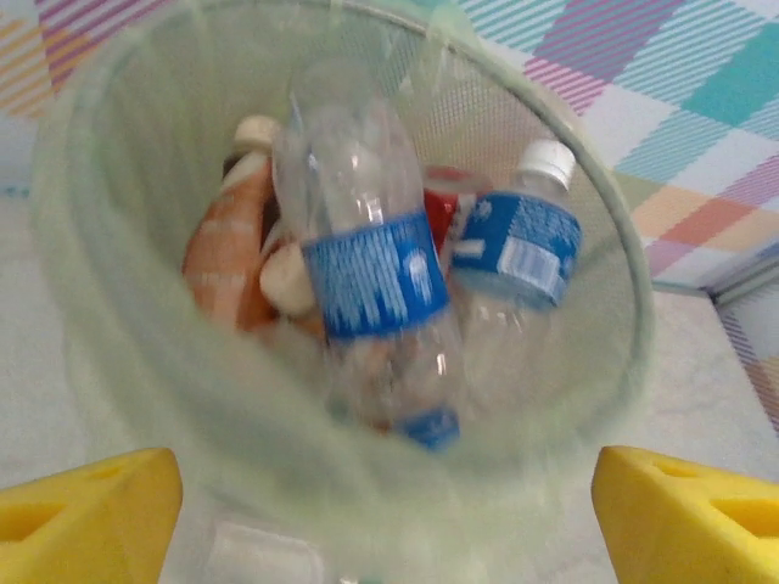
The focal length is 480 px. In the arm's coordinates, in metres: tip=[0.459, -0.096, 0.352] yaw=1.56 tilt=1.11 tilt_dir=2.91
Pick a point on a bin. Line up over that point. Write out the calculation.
Bin: pixel (104, 256)
Where the gripper would land: (317, 517)
Gap right in the image ≈ -0.072 m
Gap up in the image ≈ 0.067 m
Image right, in the arm's axes = (cos(yaw), sin(yaw)) = (cos(1.56), sin(1.56)) = (0.011, 1.000)
Image up, in the arm's axes = (-sin(yaw), cos(yaw)) = (-1.000, 0.011)
Move = gap right × image right + gap up × image up = -0.072 × (0.011, 1.000) + 0.067 × (-1.000, 0.011) = (-0.068, -0.071) m
Target = tip + move = (0.459, -0.096) + (-0.068, -0.071) = (0.391, -0.167) m
Distance to move = √((-0.068)² + (-0.071)²) = 0.098 m
Lined up already (within 0.02 m)? 0.098 ≥ 0.02, so no
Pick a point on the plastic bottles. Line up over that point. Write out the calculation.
Plastic bottles: pixel (365, 280)
Where the gripper would land: (317, 517)
Gap right in the image ≈ 0.013 m
Gap up in the image ≈ 0.084 m
Image right, in the arm's axes = (cos(yaw), sin(yaw)) = (cos(1.56), sin(1.56)) = (0.011, 1.000)
Image up, in the arm's axes = (-sin(yaw), cos(yaw)) = (-1.000, 0.011)
Move = gap right × image right + gap up × image up = 0.013 × (0.011, 1.000) + 0.084 × (-1.000, 0.011) = (-0.084, 0.014) m
Target = tip + move = (0.459, -0.096) + (-0.084, 0.014) = (0.375, -0.082) m
Distance to move = √((-0.084)² + 0.014²) = 0.085 m
Lined up already (within 0.02 m)? 0.085 ≥ 0.02, so no
